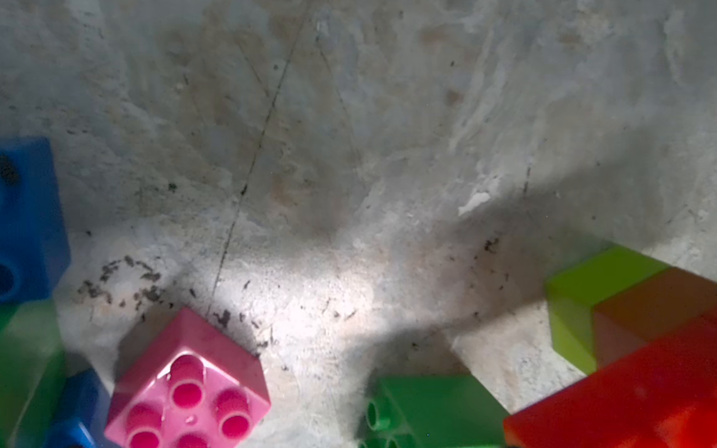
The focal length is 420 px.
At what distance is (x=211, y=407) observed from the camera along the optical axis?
11.3 cm

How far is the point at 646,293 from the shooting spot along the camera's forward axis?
0.15 m

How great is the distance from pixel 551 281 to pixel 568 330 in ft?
0.06

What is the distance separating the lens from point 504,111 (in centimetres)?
14.2

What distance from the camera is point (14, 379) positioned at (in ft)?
0.26

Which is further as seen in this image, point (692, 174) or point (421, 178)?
point (692, 174)

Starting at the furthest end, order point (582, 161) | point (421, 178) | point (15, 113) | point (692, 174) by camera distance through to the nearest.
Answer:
point (692, 174) → point (582, 161) → point (421, 178) → point (15, 113)

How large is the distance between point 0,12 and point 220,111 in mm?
54

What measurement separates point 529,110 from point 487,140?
0.054 feet

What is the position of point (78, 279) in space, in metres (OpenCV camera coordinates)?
(-0.078, 0.015, 0.107)

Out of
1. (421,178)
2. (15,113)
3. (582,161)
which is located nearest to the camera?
(15,113)

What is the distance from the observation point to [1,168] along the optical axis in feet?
0.25

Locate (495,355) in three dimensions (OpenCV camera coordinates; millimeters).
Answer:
(51, 48, 174)

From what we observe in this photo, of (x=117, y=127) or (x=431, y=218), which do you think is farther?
(x=431, y=218)

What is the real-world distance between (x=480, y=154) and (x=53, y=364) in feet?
0.46

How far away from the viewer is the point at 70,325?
110mm

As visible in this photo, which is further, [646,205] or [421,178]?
[646,205]

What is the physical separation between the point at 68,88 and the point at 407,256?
4.28 inches

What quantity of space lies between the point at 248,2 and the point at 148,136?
42mm

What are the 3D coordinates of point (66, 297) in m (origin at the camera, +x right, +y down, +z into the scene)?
(-0.082, 0.019, 0.107)

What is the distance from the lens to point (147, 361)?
0.11m

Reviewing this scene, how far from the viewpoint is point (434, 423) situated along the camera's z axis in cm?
13.9

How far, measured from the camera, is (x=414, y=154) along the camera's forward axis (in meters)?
0.14
